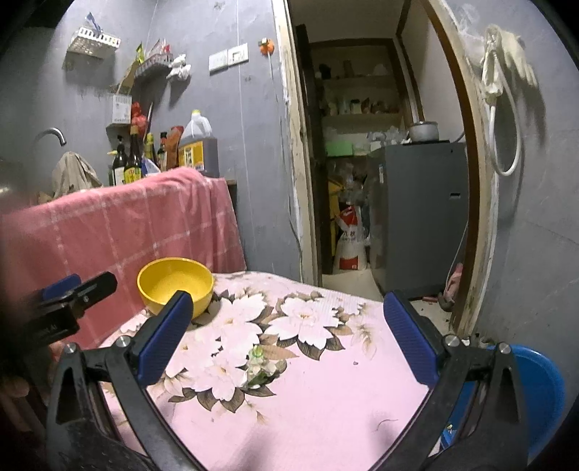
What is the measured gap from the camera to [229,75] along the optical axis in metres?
0.68

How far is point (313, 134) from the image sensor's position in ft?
4.73

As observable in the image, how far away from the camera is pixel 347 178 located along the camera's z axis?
160.7 centimetres

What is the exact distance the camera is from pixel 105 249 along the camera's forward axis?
0.28 metres

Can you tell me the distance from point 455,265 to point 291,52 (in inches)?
49.66

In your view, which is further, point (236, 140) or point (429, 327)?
point (236, 140)

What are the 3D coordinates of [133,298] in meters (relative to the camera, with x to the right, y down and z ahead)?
(-0.282, 0.127, 0.328)

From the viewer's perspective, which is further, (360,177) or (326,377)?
(360,177)

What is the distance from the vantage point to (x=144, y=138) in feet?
2.60

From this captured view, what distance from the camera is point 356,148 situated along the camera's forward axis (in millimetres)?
1784

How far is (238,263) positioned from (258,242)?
0.12m

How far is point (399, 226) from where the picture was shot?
39.23 inches

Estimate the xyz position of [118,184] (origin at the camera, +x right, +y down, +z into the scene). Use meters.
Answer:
(-0.632, -0.173, 0.653)

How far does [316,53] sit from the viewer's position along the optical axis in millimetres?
1645

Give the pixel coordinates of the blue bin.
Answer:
[539, 395]

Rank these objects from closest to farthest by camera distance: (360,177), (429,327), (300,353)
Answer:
(429,327) < (300,353) < (360,177)

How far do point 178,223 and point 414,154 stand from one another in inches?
40.48

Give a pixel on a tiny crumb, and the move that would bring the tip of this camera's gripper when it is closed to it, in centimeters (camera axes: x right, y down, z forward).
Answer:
(355, 362), offset (8.6, 12.8, 10.2)

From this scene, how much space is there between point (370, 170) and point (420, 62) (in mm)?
1029
